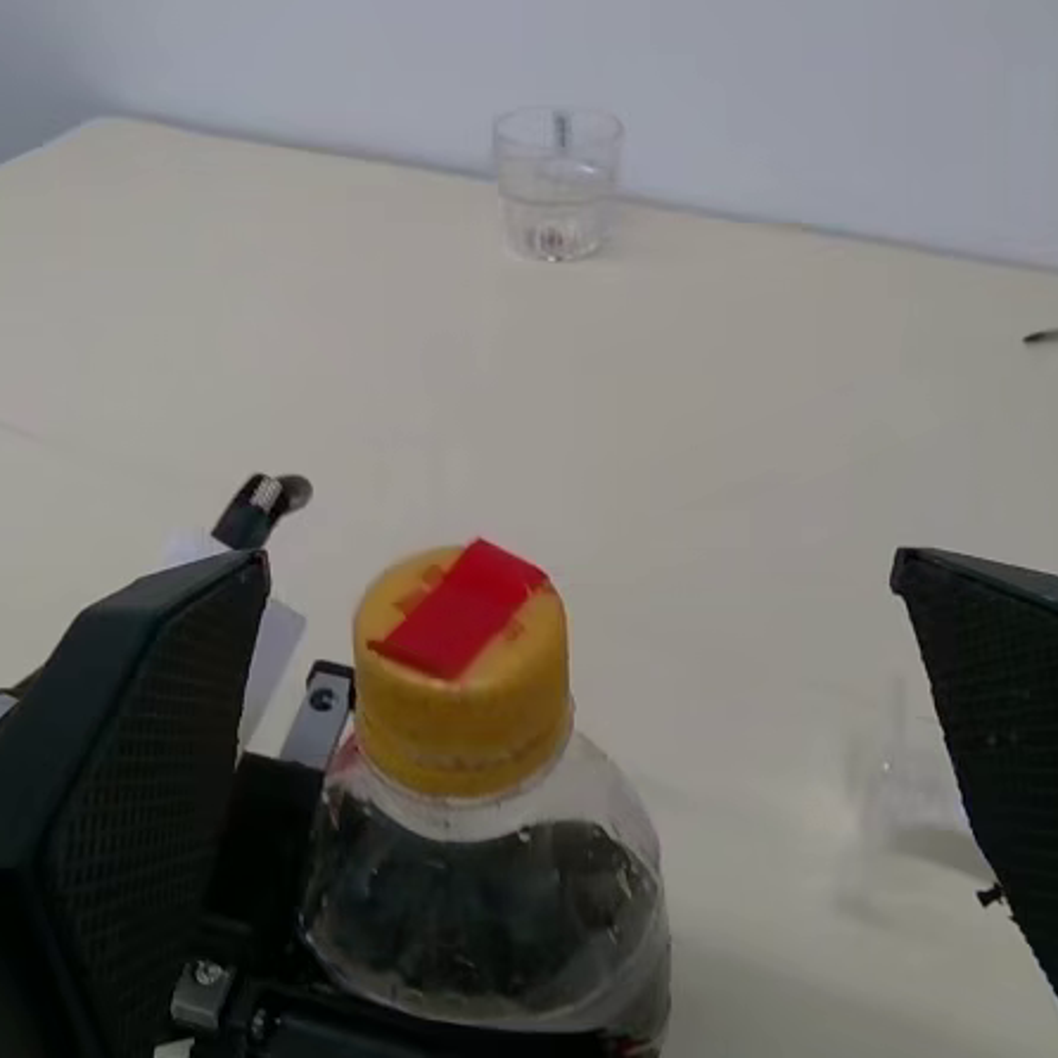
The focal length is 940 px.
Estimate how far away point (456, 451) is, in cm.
48.3
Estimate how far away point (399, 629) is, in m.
0.108
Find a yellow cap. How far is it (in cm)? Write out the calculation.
Position in the image: (459, 660)
Edges: (354, 672), (568, 672)
Span in pixels = 568 - 354 = 214 px
Physical span ≈ 2.5 cm
Distance = focal length * physical span / span in pixels = 940 * 2.5 / 214 = 11.0 cm
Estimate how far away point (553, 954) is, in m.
0.129
